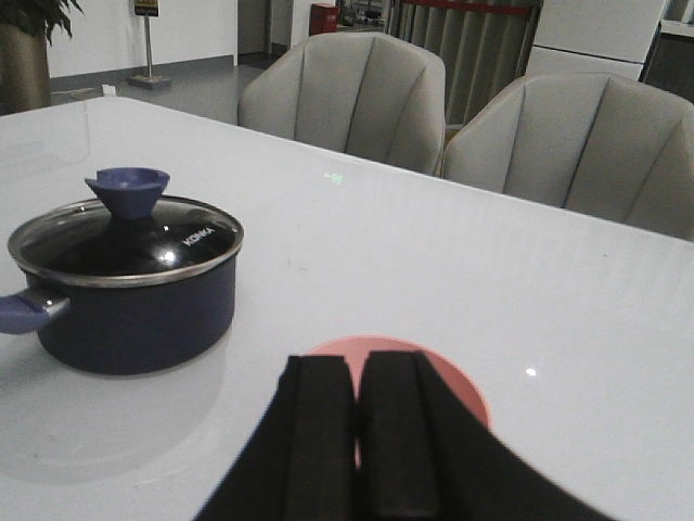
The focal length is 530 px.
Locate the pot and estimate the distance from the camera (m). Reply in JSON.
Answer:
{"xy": [136, 288], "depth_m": 0.370}

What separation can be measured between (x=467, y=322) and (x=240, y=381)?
0.774ft

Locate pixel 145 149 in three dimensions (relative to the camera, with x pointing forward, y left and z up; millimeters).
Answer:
(876, 323, 161)

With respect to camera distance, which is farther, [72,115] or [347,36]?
[347,36]

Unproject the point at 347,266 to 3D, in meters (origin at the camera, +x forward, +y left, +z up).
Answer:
(0.608, -0.004, -0.021)

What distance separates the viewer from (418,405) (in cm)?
9.4

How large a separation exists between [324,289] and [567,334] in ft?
0.82

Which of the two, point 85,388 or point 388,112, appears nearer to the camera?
point 85,388

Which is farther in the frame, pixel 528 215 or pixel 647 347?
pixel 528 215

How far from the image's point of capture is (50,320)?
1.208 feet

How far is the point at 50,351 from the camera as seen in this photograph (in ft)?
1.39

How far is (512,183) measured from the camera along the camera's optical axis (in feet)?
3.65

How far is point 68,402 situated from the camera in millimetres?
390

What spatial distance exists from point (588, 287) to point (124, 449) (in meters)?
0.52

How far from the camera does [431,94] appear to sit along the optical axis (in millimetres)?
1126

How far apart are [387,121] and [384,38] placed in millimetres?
201

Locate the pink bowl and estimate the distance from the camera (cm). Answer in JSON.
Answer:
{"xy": [461, 379], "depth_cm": 38.0}

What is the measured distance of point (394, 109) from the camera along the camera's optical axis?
1184 mm

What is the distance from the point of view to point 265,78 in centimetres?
122.3
